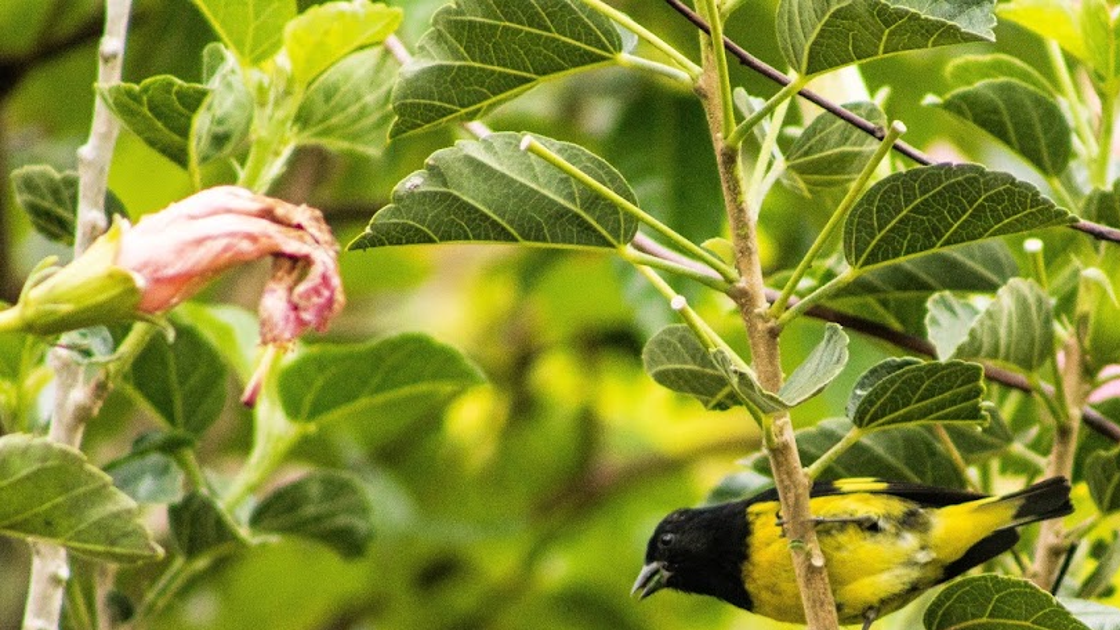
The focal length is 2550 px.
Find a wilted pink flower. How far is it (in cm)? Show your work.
Pixel: (232, 243)
Edge pixels: (122, 234), (339, 275)
Size in pixels = sqrt((339 - 122)^2 + (275 - 234)^2) = 221 px
True size: about 5.5 cm
Distance = focal length * true size / size in pixels = 2550 * 5.5 / 221 = 63.5 cm
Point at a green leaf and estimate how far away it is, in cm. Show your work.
Pixel: (504, 201)
Edge pixels: (374, 214), (630, 198)
Size in pixels = sqrt((630 - 374)^2 + (214 - 198)^2) = 256 px
True size: about 6.2 cm
Distance = focal length * true size / size in pixels = 2550 * 6.2 / 256 = 61.8 cm
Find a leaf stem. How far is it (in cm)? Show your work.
Pixel: (629, 206)
Edge pixels: (522, 140), (735, 275)
Size in pixels = sqrt((735 - 522)^2 + (275 - 140)^2) = 252 px
True size: about 6.1 cm
Distance = focal length * true size / size in pixels = 2550 * 6.1 / 252 = 61.7 cm
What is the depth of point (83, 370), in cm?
68.1
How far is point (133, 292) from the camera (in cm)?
61.3
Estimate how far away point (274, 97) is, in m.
0.71
